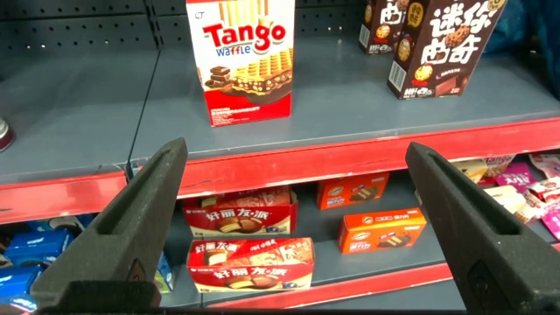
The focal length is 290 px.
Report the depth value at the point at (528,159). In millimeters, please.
731 mm

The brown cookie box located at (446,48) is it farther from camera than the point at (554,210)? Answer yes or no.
no

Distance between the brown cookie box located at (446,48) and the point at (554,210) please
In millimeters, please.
581 mm

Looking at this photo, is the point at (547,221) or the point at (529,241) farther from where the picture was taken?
the point at (547,221)

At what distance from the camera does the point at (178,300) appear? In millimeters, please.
548 mm

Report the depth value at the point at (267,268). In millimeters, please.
502 mm

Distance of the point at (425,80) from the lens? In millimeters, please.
349 mm

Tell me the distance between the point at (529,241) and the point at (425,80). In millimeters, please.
322 mm

